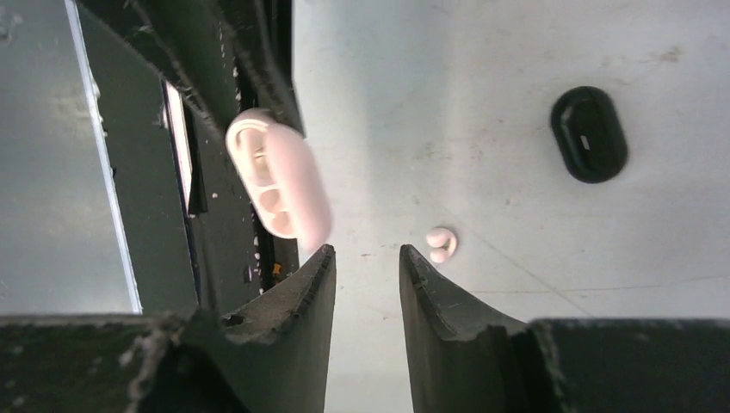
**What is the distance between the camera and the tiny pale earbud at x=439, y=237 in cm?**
28.7 cm

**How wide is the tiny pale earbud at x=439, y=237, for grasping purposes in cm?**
2.1 cm

